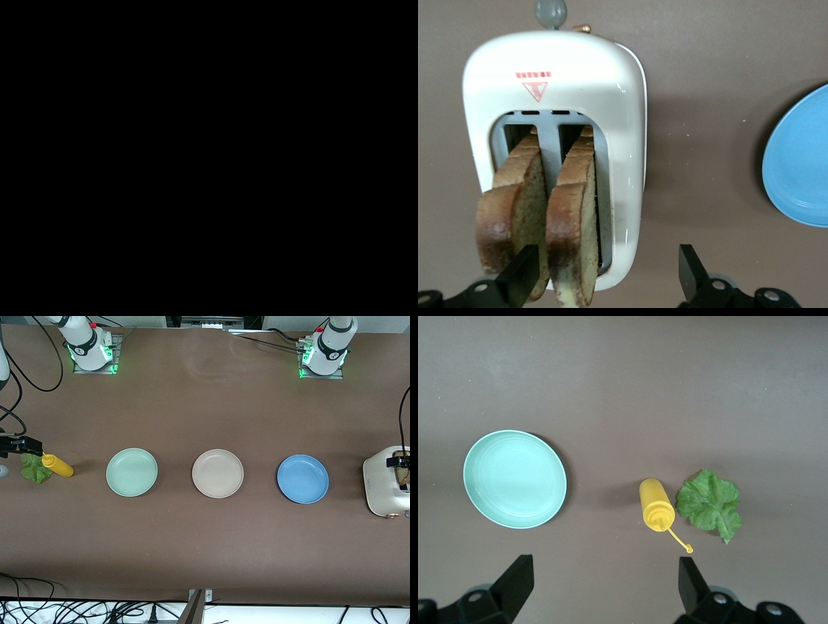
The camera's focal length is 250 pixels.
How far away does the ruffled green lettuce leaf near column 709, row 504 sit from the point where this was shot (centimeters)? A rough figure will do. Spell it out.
fifty centimetres

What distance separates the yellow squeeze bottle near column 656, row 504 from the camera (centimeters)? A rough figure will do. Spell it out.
thirty-seven centimetres

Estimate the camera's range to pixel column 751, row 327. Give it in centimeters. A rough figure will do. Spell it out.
forty-three centimetres

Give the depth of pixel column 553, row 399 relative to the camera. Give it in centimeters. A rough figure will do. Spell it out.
forty-six centimetres

